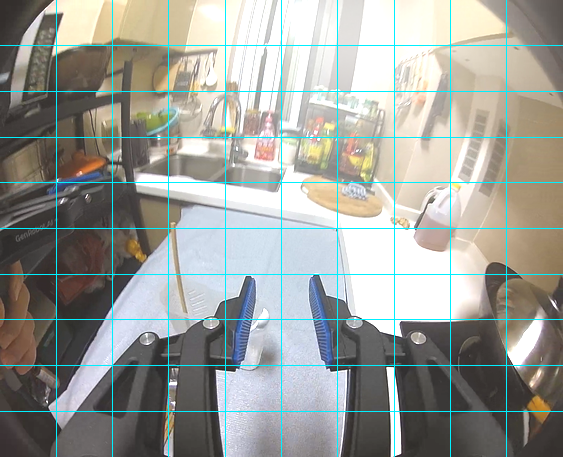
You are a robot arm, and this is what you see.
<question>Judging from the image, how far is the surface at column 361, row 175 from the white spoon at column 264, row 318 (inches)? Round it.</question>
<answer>38</answer>
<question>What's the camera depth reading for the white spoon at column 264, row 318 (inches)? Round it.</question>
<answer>9</answer>
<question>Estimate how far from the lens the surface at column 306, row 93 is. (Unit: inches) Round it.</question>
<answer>41</answer>
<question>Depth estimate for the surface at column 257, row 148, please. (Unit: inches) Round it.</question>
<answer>43</answer>
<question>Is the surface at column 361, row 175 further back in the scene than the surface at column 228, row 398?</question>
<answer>yes</answer>
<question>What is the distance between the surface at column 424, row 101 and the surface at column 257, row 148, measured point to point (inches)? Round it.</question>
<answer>34</answer>
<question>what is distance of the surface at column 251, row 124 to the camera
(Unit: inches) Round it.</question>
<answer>43</answer>
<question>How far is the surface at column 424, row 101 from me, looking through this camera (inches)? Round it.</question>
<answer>21</answer>
